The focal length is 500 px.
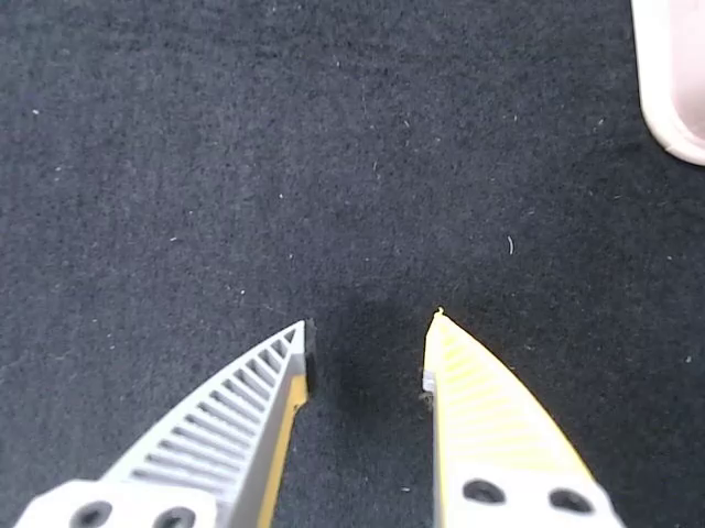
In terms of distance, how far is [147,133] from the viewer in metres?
0.154

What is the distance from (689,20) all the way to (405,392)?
0.135 m

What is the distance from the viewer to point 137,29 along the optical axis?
15.8 centimetres

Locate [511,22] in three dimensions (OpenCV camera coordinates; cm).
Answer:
(4.9, -7.3, 15.1)

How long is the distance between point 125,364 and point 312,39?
0.114 m

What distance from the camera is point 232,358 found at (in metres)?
0.146

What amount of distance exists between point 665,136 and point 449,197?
0.205 ft

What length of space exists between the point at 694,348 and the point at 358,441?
0.321 feet

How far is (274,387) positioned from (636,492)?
0.106m

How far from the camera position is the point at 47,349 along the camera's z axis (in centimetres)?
15.0

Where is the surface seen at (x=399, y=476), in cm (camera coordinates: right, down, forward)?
(1.4, 6.0, 14.1)

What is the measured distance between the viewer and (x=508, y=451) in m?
0.083

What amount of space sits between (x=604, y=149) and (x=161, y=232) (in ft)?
0.438

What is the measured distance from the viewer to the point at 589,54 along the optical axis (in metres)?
0.149

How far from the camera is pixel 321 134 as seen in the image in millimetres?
151

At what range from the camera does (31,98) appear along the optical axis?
0.516 ft

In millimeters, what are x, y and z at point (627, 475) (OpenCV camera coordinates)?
(76, 58, 138)

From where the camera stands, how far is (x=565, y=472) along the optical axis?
77 mm
